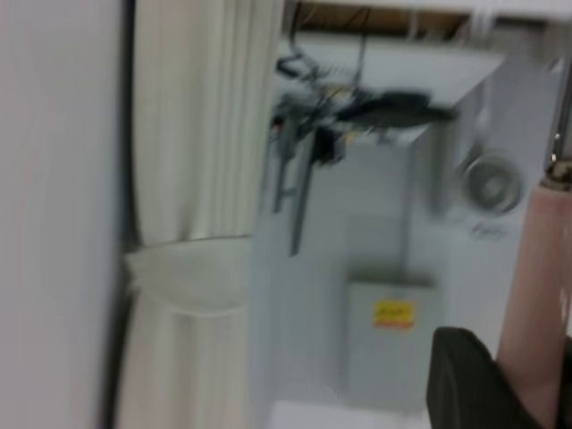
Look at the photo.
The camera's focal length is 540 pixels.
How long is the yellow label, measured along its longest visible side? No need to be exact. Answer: About 0.2 m
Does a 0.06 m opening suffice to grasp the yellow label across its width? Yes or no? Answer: No
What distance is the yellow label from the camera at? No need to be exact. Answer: About 2.4 m
